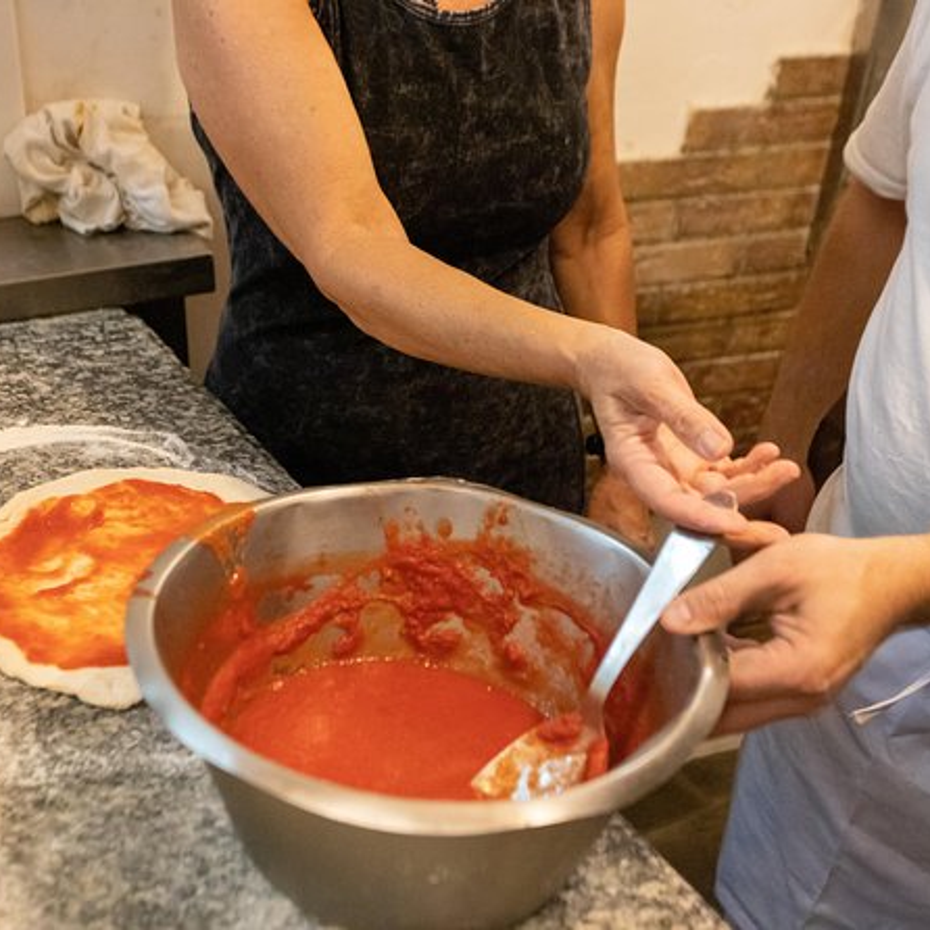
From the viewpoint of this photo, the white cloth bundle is 1.62 metres away.
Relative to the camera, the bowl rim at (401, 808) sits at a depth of 0.76 metres.
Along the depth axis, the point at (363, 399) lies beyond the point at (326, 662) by 0.31 metres.
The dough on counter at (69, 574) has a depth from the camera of 1.13 metres.
